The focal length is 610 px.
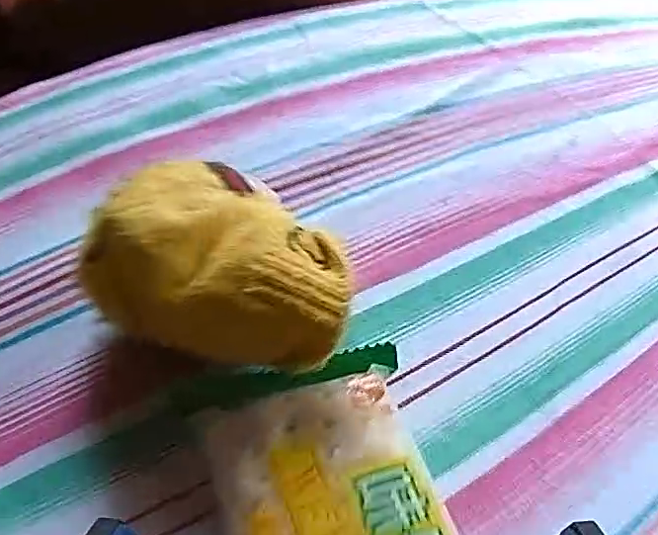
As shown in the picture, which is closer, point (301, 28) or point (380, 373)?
point (380, 373)

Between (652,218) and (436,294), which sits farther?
(652,218)

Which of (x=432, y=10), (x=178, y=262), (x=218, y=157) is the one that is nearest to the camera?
(x=178, y=262)

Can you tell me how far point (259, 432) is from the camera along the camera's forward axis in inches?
5.58

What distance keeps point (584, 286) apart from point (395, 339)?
3.00 inches

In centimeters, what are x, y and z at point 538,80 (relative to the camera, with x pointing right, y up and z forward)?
(11.1, 10.3, 30.3)

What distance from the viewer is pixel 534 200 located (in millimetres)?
234

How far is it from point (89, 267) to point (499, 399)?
0.397 ft

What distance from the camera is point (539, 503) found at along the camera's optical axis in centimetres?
14.9

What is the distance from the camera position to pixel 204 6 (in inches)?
13.20

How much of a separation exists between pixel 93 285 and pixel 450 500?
0.359 ft

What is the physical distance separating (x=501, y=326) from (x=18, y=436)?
151mm

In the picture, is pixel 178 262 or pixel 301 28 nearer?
pixel 178 262

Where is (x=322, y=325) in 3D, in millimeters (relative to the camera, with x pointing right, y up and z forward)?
(-1, -13, 138)

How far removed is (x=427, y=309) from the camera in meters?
0.192

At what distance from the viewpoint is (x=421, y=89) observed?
0.280 metres

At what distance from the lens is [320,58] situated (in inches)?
11.55

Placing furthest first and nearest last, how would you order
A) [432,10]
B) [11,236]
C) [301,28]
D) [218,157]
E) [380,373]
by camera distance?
[432,10] > [301,28] > [218,157] > [11,236] > [380,373]

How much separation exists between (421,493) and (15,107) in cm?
25.0

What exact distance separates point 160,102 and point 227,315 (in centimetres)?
16.0

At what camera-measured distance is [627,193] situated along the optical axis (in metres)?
0.245

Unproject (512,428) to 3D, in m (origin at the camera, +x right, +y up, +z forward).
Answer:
(0.053, -0.046, 0.165)

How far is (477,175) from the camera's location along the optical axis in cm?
24.0
